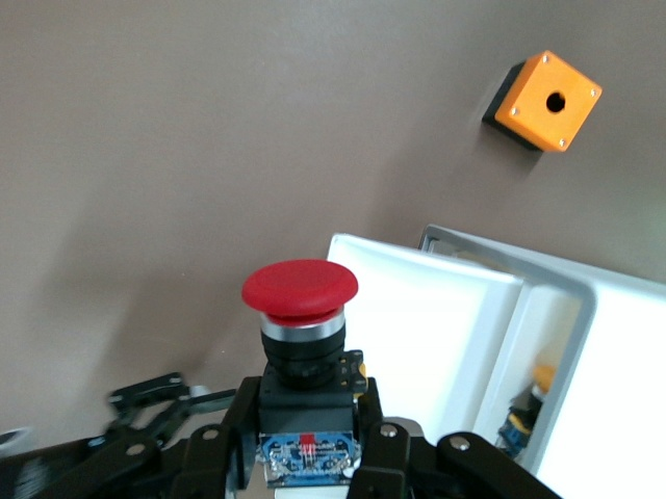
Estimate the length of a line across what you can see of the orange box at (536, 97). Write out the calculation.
True size ≈ 9.8 cm
Endpoints: (505, 79), (580, 124)
Size in pixels = √((580 − 505)² + (124 − 79)²) = 87 px
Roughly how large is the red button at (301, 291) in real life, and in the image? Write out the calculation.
True size ≈ 3.9 cm
Endpoints: (241, 295), (357, 289)
Size in pixels = √((357 − 241)² + (295 − 289)²) = 116 px
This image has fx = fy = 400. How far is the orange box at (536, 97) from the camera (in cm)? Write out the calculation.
Depth = focal length × true size ÷ size in pixels = 400 × 9.8 ÷ 87 = 45.1 cm
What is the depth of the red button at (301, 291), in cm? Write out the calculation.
Depth = focal length × true size ÷ size in pixels = 400 × 3.9 ÷ 116 = 13.4 cm
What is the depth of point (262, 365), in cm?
51.9
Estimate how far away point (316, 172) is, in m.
0.469
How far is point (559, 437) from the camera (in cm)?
25.1
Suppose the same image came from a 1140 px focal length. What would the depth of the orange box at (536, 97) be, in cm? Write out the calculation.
Depth = focal length × true size ÷ size in pixels = 1140 × 9.8 ÷ 87 = 128.4 cm
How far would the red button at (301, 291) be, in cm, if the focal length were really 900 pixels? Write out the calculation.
Depth = focal length × true size ÷ size in pixels = 900 × 3.9 ÷ 116 = 30.3 cm
